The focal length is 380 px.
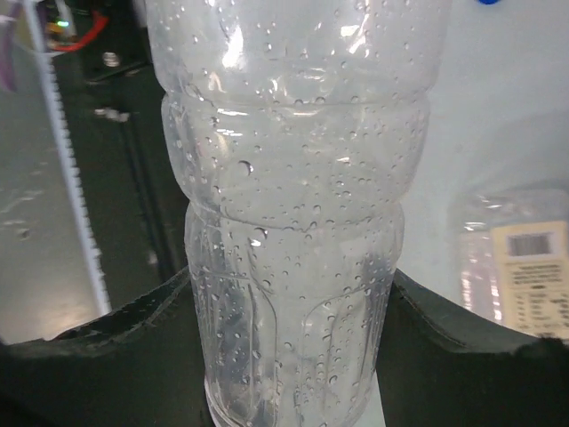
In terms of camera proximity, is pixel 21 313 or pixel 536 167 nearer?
pixel 536 167

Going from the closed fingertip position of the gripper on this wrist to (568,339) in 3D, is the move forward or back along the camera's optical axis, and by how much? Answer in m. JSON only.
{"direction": "forward", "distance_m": 0.107}

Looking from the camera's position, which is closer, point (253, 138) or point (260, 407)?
point (253, 138)

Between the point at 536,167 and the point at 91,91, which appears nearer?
the point at 536,167

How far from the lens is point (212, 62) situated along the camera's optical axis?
6.7 cm

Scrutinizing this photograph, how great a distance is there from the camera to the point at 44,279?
388 millimetres

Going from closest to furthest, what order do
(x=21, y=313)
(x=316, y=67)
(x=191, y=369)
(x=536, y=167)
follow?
1. (x=316, y=67)
2. (x=191, y=369)
3. (x=536, y=167)
4. (x=21, y=313)

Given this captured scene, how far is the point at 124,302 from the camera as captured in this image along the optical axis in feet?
1.23

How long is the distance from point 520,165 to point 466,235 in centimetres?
8.4

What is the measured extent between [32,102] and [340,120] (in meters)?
0.45

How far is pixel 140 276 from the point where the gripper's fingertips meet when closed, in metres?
0.27

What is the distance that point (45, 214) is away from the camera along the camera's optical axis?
39.5 centimetres

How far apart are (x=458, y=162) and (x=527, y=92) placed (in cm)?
9.5

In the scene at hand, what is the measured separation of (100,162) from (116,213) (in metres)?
0.06

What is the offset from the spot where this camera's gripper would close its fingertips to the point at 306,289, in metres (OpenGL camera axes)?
(0.003, 0.001, 0.062)

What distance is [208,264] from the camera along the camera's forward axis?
3.60 inches

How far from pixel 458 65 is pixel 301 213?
14.32 inches

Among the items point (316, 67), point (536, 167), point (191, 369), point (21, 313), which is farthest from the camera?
point (21, 313)

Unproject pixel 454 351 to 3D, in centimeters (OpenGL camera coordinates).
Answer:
(2.6, -2.2, -5.9)

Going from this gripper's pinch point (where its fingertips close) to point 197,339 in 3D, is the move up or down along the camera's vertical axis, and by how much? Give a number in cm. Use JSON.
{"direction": "down", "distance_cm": 1.8}

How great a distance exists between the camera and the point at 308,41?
64 mm

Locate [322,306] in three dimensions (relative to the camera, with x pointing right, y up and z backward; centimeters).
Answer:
(0.9, -2.2, -9.1)

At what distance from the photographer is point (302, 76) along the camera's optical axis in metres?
0.07

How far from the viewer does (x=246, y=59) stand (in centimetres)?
6.6

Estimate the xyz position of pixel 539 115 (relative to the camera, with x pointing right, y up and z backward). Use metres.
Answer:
(0.241, 0.093, -0.353)

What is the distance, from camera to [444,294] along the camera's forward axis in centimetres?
34.6

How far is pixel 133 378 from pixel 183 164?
0.04 meters
